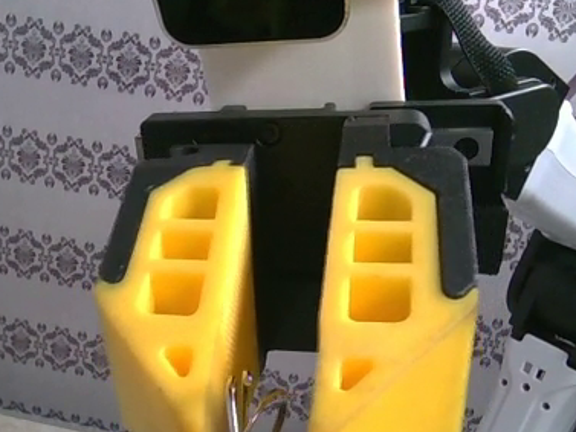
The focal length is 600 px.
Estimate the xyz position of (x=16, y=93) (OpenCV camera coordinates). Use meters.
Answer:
(-0.339, -0.153, 0.731)

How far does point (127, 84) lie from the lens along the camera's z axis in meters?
0.723

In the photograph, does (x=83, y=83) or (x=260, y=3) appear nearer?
(x=260, y=3)

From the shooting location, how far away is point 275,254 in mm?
163

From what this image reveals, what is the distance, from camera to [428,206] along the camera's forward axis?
0.390 feet

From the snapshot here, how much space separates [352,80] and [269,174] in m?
0.032

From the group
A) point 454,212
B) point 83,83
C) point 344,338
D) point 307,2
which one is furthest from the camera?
point 83,83

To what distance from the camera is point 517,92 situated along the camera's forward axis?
25.7 centimetres

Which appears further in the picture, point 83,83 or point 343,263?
point 83,83

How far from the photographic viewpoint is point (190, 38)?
144 millimetres

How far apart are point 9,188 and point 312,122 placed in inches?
28.21

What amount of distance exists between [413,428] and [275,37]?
0.092 m

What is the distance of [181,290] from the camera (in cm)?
11.2

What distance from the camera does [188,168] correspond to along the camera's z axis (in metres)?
0.136

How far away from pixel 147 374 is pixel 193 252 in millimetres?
31

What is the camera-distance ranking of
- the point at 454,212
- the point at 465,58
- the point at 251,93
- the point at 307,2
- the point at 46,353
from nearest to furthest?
the point at 454,212 < the point at 307,2 < the point at 251,93 < the point at 465,58 < the point at 46,353

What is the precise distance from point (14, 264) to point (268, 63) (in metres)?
0.739

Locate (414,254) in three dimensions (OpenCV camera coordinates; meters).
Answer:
(0.022, 0.007, 0.109)

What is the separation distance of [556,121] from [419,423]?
0.723 ft

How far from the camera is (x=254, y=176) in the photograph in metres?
0.148

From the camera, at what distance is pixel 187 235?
119mm

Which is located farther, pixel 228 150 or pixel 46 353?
pixel 46 353

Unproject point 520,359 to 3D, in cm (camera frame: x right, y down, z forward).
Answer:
(17.1, 10.7, 45.3)
